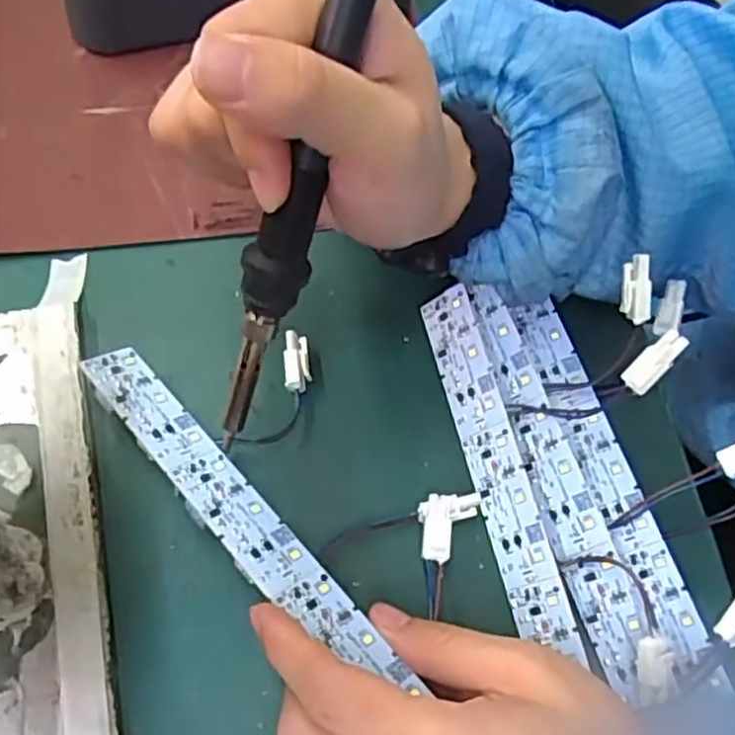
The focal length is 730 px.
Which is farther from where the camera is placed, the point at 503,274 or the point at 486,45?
the point at 503,274

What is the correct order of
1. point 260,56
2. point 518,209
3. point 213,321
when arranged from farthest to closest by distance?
point 213,321, point 518,209, point 260,56

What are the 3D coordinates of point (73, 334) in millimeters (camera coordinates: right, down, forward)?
(-125, -12, 311)

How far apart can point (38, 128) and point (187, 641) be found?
0.254m

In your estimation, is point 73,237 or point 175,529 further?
point 73,237

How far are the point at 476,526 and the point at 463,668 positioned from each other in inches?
2.82

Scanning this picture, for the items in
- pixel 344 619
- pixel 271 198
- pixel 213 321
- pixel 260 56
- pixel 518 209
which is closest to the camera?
pixel 260 56

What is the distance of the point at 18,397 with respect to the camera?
0.987ft

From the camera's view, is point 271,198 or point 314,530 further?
point 314,530

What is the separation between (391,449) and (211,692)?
0.121m

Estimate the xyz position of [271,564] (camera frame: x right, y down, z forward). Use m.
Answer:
(-0.035, 0.072, 0.257)

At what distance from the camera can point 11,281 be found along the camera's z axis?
33.5 centimetres

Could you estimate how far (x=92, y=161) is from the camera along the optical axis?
35.8 cm

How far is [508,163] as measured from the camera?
0.273 m

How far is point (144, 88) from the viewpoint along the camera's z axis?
1.236 ft

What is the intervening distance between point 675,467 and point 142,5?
36.7 cm

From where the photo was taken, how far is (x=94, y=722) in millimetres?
254

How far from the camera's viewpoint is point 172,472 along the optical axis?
27.5 centimetres

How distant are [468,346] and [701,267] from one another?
0.125 metres

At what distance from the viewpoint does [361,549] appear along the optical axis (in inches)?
11.68

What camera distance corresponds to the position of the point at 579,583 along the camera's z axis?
281mm

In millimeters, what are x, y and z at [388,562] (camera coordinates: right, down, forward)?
(9, 82, 294)

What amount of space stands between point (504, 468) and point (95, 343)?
183 millimetres
